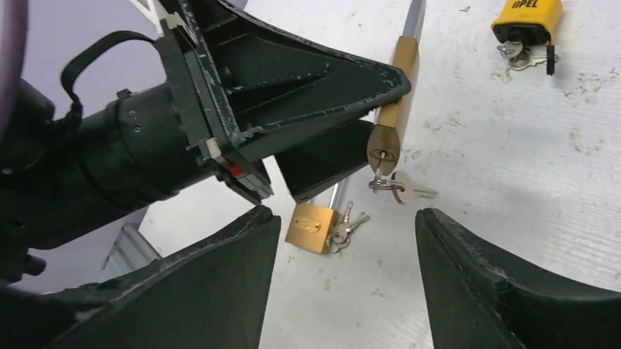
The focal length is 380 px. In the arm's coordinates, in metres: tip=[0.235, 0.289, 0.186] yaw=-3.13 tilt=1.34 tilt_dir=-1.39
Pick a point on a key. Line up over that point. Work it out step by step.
Key: at (411, 190)
Going straight down, the gripper lands at: (492, 272)
Error right in the picture ≈ -0.064 m
Error up in the picture ≈ 0.081 m
Picture right, in the arm's axes = (cos(yaw), sin(yaw)) = (cos(-3.13), sin(-3.13)) = (-1.000, -0.012)
Picture up, in the arm's axes = (-sin(yaw), cos(yaw)) = (0.012, -1.000)
Move = error right × picture right + error up × picture up = -0.064 × (-1.000, -0.012) + 0.081 × (0.012, -1.000) = (0.065, -0.080) m
New position = tip + move = (0.235, 0.289) + (0.065, -0.080) = (0.300, 0.209) m
Length of the move = √(0.065² + (-0.080)²) = 0.103 m
Lined up before moving (within 0.02 m)? 0.103 ≥ 0.02, so no
